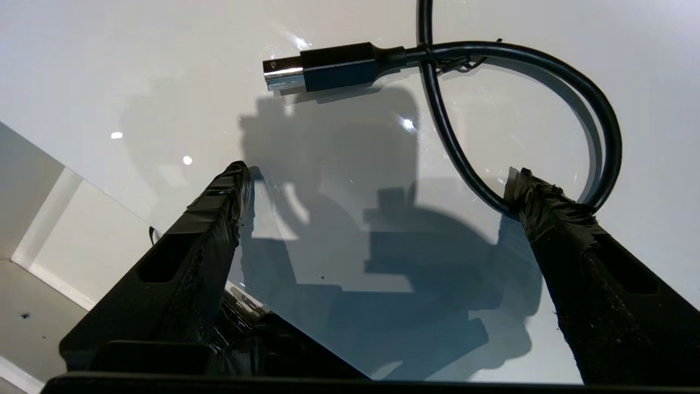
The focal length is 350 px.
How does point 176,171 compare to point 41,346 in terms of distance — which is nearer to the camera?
point 176,171

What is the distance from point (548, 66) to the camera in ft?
0.38

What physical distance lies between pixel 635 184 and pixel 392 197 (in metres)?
0.09

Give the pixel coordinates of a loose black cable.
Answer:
[559,64]

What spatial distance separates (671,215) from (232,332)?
0.24 meters

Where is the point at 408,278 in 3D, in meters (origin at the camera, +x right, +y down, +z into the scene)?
(0.022, 0.031, 0.136)

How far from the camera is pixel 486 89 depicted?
0.13 metres

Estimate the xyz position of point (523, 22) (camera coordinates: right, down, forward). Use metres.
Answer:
(0.061, -0.062, 0.124)

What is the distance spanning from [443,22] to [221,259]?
10.7 centimetres

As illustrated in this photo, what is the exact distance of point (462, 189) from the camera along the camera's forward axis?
132mm

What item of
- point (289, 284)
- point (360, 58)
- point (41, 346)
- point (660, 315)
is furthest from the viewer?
point (41, 346)

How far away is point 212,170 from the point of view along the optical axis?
13.3 centimetres

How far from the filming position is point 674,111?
12.7cm

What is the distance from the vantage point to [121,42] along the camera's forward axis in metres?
0.13

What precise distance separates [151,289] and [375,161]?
0.09m

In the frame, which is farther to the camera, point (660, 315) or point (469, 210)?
point (469, 210)

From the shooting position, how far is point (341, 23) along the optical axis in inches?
4.99

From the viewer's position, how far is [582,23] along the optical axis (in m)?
0.12
